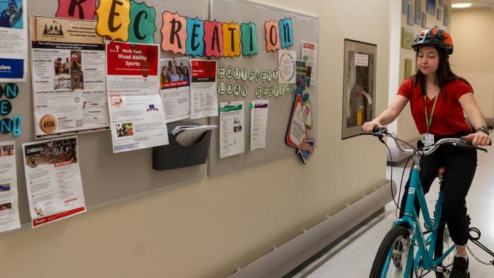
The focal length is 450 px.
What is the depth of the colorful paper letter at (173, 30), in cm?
211.7
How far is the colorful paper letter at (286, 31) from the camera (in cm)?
295.5
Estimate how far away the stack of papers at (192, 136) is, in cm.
215.4
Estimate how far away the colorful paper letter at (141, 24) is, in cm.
195.7
